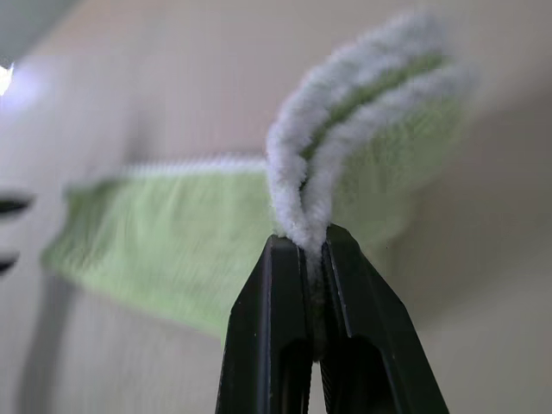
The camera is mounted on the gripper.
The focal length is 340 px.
Q1. does pixel (x=116, y=181) sit further than 0.46 m away from the lens
Reply YES or NO.
A1. NO

Q2. Of pixel (x=354, y=97) and pixel (x=352, y=299), which lies nearer to the camera?
A2. pixel (x=352, y=299)

Q3. Estimate how far from the lens the white edging at (x=302, y=198) is. Roughly is fine.
A3. roughly 0.08 m

Q4. Determine whether pixel (x=357, y=312) is located at a distance greater than 0.04 m from the camera. Reply YES or NO.
A4. YES

Q5. Find the real distance, not the image one, between the white edging at (x=302, y=198) and pixel (x=354, y=97). Roughly is fine.
A5. roughly 0.03 m

